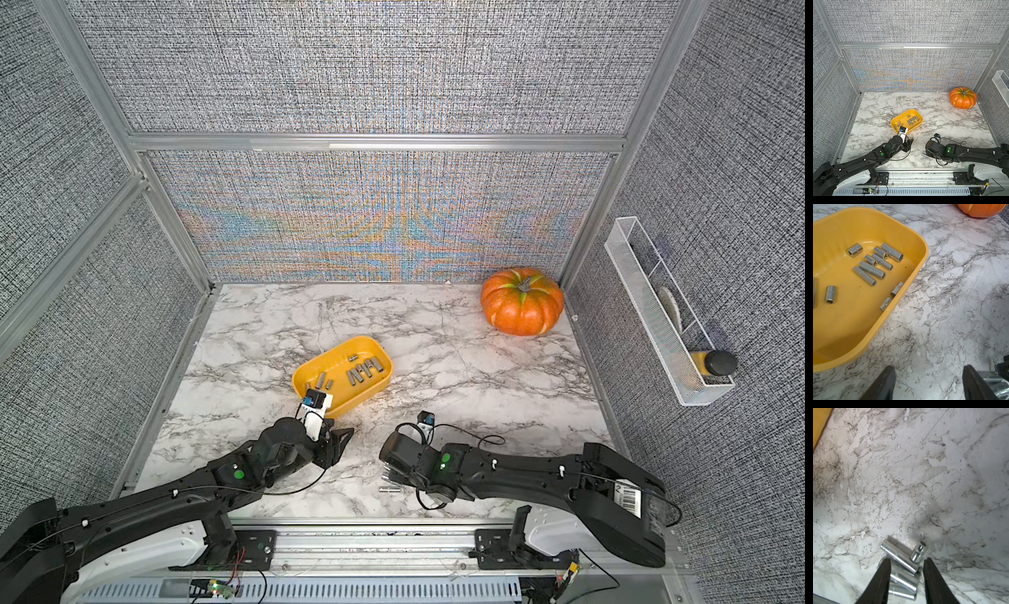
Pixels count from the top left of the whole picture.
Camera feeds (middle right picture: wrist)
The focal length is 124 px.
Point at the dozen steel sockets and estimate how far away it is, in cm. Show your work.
Position in the image: (870, 268)
Edges: (859, 263), (884, 277)
Size in pixels = √((884 - 859)² + (277 - 263)²) = 29 px
Real size ≈ 4.9 cm
Depth = focal length · real size / size in pixels = 124 · 4.9 / 29 = 21.0 cm
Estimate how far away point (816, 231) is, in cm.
17.7
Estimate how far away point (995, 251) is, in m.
0.394
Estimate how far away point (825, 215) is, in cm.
26.9
